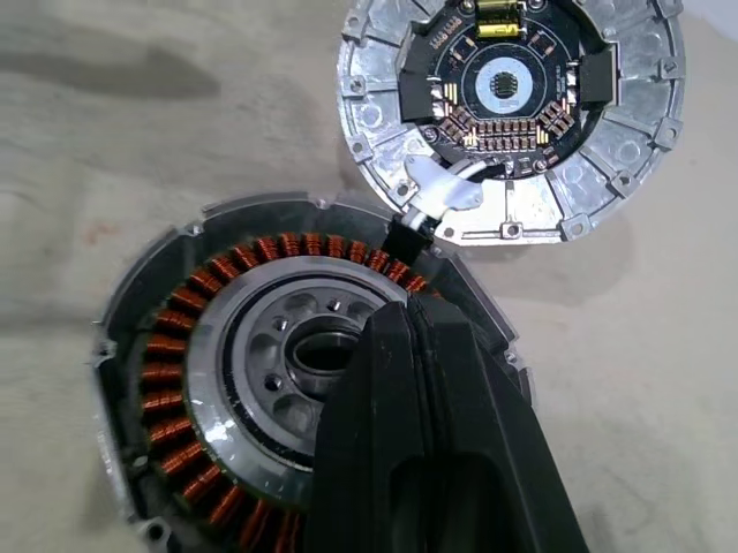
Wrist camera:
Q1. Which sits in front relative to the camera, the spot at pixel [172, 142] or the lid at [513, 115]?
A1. lid at [513, 115]

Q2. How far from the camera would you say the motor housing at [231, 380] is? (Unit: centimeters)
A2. 9.4

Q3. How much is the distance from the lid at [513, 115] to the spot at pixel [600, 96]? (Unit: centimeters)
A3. 2.3

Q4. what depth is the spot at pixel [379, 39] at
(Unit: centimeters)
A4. 12.7

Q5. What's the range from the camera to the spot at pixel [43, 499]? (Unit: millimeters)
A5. 90

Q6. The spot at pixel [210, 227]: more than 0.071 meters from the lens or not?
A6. yes

